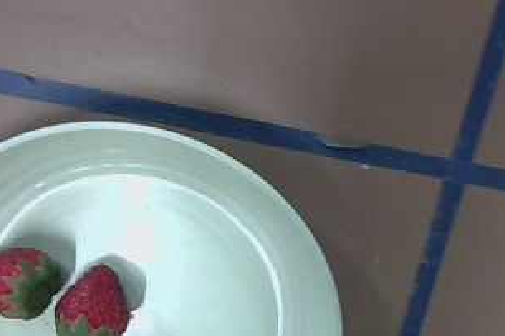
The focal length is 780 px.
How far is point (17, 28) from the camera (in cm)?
32.1
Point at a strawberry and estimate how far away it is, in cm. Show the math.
Position in the image: (20, 277)
Opposite edges: (24, 249), (24, 318)
Apparent size = 318 − 249 = 69 px
Real size ≈ 3.0 cm
Depth = focal length × real size ÷ apparent size = 780 × 3.0 ÷ 69 = 33.9 cm
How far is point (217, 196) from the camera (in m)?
0.334
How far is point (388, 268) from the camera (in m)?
0.357
